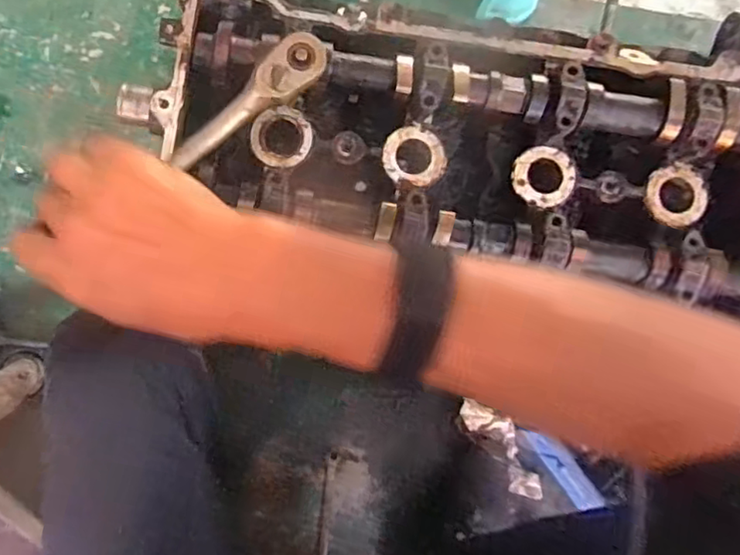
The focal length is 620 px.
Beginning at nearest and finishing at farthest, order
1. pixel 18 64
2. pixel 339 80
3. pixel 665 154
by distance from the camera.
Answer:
pixel 339 80 < pixel 665 154 < pixel 18 64

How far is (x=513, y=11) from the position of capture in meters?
1.069

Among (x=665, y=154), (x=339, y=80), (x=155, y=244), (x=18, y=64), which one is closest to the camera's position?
(x=155, y=244)

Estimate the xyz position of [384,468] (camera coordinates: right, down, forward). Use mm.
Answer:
(11, 261, 889)

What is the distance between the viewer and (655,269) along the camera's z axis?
430mm

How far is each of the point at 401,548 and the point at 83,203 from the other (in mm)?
738

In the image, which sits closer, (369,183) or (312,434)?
(369,183)

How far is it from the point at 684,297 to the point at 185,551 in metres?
0.683

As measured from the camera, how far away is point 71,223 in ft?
0.884

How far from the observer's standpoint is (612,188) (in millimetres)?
445

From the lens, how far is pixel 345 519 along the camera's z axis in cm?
86.7

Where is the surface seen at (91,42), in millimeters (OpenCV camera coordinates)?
(-448, -379, 908)

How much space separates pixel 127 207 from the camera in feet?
0.867

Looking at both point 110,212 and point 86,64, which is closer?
point 110,212

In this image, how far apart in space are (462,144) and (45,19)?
0.804m

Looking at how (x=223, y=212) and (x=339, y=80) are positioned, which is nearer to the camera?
(x=223, y=212)

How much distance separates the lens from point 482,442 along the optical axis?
894 mm

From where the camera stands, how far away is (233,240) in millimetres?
265

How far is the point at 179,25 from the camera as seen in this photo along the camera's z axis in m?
0.386

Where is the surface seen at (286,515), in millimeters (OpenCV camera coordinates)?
(-120, 321, 851)

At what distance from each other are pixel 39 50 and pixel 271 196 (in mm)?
752

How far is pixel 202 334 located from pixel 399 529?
2.279ft

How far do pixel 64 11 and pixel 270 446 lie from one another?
748mm
